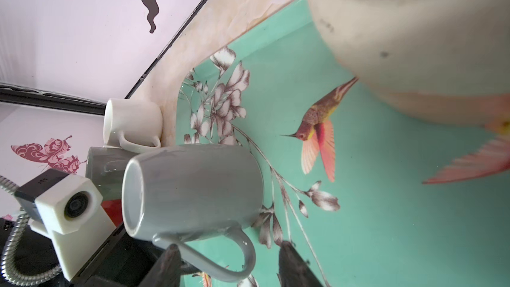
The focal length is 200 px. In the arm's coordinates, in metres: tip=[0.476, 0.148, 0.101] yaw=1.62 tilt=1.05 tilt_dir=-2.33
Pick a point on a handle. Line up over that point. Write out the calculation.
Handle: at (199, 260)
Spot straight below the gripper: (317, 231)
Gap right in the picture ≈ -0.054 m
Gap up in the picture ≈ -0.018 m
Picture right, in the arm's axes = (cos(yaw), sin(yaw)) = (cos(1.62), sin(1.62)) = (-0.049, 0.999)
Picture up, in the arm's axes = (-sin(yaw), cos(yaw)) = (-0.999, -0.049)
Move = gap right · picture right + gap up · picture up = -0.054 · (-0.049, 0.999) + (-0.018) · (-0.999, -0.049) = (0.021, -0.053) m
Goal = tip + move = (0.476, 0.148) + (0.021, -0.053) = (0.497, 0.095) m
Distance to move = √(0.021² + (-0.053)²) = 0.057 m
Lined up to begin with (within 0.02 m)? 0.057 ≥ 0.02, so no
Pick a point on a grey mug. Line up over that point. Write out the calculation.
Grey mug: at (193, 189)
Spot straight below the gripper: (317, 231)
Gap right in the picture ≈ -0.058 m
Gap up in the picture ≈ 0.028 m
Picture right, in the arm's axes = (cos(yaw), sin(yaw)) = (cos(1.62), sin(1.62)) = (-0.049, 0.999)
Picture up, in the arm's axes = (-sin(yaw), cos(yaw)) = (-0.999, -0.049)
Move = gap right · picture right + gap up · picture up = -0.058 · (-0.049, 0.999) + 0.028 · (-0.999, -0.049) = (-0.025, -0.059) m
Goal = tip + move = (0.476, 0.148) + (-0.025, -0.059) = (0.451, 0.089) m
Distance to move = √((-0.025)² + (-0.059)²) = 0.064 m
Lined up to begin with (within 0.02 m)? 0.064 ≥ 0.02, so no
